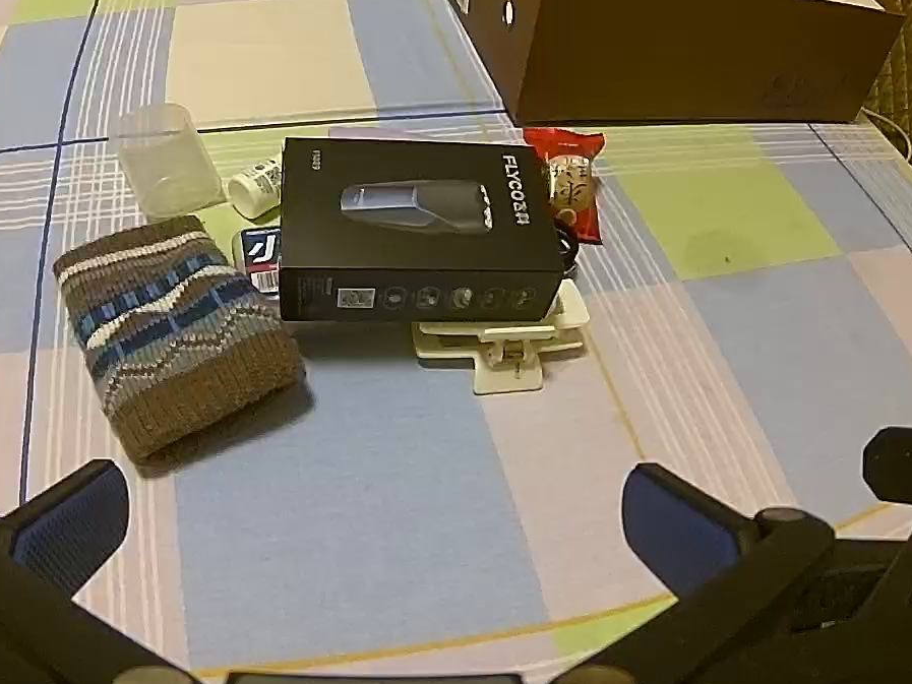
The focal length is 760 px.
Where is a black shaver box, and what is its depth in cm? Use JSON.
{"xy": [392, 230], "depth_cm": 33.4}
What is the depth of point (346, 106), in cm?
51.8
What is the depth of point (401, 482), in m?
0.334
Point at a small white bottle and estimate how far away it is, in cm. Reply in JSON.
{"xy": [256, 188], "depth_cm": 42.5}
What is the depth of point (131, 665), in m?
0.063
